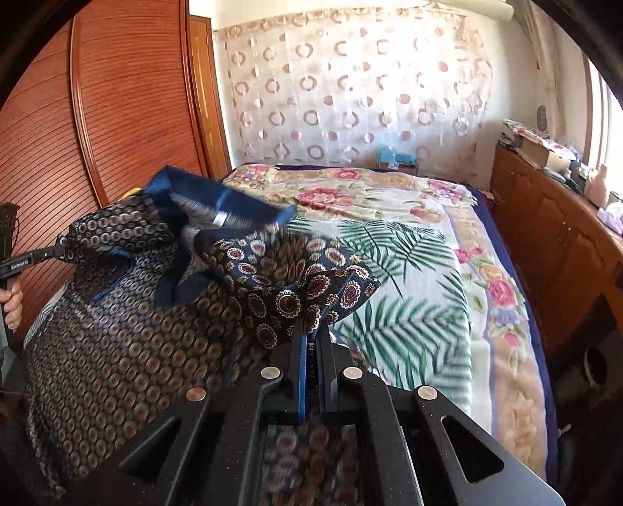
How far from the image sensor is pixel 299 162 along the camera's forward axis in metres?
2.04

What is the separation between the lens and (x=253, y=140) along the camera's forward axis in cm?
202.0

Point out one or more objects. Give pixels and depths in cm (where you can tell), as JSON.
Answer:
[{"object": "blanket", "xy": [421, 249], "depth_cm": 30.7}, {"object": "wardrobe door", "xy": [116, 97]}, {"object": "garment", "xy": [129, 311]}]

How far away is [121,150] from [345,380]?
1186 mm

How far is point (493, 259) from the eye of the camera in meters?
0.68

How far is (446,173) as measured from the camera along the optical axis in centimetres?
163.4

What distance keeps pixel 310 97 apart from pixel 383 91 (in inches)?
22.86

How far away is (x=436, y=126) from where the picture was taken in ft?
4.78

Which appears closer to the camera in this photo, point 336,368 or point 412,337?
point 336,368

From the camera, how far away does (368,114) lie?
1603 millimetres

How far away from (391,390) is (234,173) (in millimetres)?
1515

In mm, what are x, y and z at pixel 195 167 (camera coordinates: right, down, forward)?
(-657, -579, 1229)

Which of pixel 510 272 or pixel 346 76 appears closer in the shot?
pixel 510 272

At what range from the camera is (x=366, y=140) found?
68.50 inches

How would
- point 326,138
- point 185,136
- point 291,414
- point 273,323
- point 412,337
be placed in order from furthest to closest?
1. point 326,138
2. point 185,136
3. point 412,337
4. point 273,323
5. point 291,414

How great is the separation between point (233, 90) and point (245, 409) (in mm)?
2425

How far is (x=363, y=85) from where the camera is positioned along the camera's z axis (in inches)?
57.31

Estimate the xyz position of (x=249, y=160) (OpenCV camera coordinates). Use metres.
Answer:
(-0.584, -1.027, 2.171)
